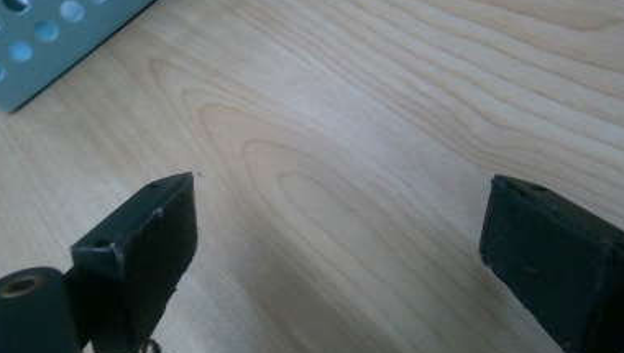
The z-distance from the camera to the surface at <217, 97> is 15.4 centimetres.
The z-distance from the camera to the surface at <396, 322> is 10.4 centimetres.
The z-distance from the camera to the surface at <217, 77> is 15.9 centimetres.
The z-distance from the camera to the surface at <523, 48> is 13.9 centimetres.
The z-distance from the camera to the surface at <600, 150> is 11.7 centimetres.
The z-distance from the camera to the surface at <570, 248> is 6.8 centimetres.
